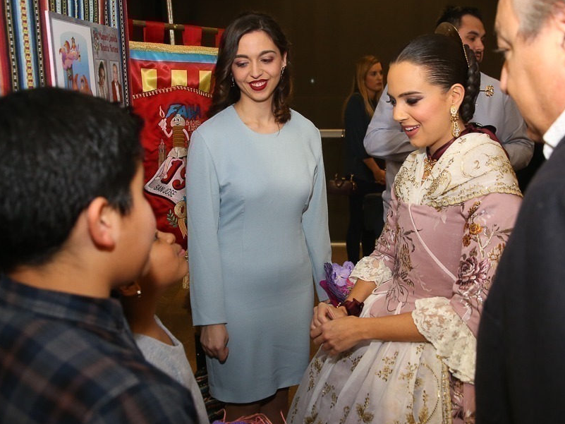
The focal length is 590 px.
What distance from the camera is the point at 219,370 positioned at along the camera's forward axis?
6.89 feet

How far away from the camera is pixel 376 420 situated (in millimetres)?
1568

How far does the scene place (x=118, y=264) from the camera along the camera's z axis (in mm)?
818

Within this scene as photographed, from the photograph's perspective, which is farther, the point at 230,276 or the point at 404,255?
the point at 230,276

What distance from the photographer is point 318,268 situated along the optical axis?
222 centimetres

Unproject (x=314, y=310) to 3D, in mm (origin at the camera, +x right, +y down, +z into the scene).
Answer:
(101, 305, 1831)

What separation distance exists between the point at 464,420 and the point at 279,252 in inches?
32.3

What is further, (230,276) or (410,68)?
(230,276)

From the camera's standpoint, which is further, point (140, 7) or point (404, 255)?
point (140, 7)

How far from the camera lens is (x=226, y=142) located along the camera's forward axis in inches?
78.7

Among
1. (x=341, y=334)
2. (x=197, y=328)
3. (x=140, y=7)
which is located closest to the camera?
(x=341, y=334)

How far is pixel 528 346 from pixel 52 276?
610mm

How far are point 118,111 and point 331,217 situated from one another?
17.7 ft

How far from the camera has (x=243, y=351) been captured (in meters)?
2.08

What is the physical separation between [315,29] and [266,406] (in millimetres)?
4176

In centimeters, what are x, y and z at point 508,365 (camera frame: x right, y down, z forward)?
(30, 20, 77)

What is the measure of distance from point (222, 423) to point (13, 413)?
660 mm

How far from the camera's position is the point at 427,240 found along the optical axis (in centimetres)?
161

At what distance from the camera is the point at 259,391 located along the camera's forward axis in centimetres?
210

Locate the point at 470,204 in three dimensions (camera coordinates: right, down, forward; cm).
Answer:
(48, -2, 149)

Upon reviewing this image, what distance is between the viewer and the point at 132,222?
0.81m

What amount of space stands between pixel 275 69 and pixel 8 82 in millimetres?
1033

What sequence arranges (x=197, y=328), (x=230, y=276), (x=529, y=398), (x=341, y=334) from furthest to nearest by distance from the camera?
(x=197, y=328)
(x=230, y=276)
(x=341, y=334)
(x=529, y=398)
